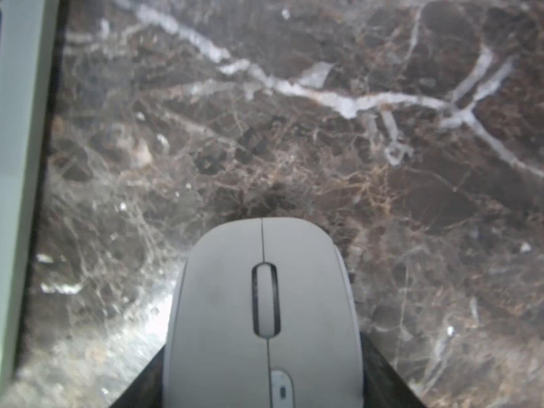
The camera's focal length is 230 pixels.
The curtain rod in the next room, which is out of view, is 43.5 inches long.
Camera-wise, the surface at [31, 269] or the wireless mouse at [225, 318], which is closer? Use a full sentence. Out of the surface at [31, 269] and the wireless mouse at [225, 318], closest to the camera is the wireless mouse at [225, 318].
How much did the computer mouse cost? The photo can't show what the mouse cost, so I can't tell.
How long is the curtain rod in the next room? 43.5 inches
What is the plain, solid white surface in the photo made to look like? The surface isn't plain white; it's a dark brownish marble pattern with pale veins.
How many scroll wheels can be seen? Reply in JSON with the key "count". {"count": 1}
